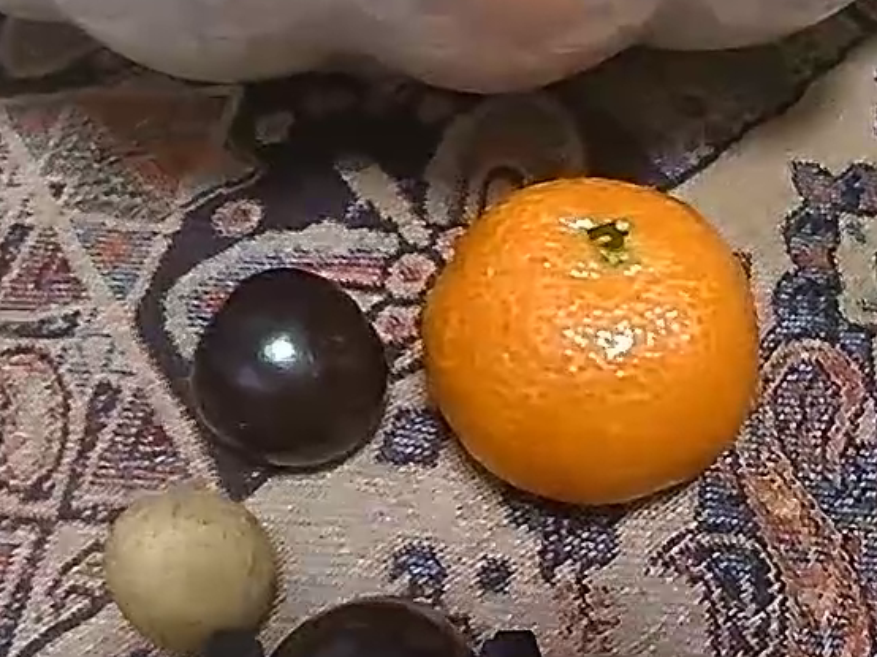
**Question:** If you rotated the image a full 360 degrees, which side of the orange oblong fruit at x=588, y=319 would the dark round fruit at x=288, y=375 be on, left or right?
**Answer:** left

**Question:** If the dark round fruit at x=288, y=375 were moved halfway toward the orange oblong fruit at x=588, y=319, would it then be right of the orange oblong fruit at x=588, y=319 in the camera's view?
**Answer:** no

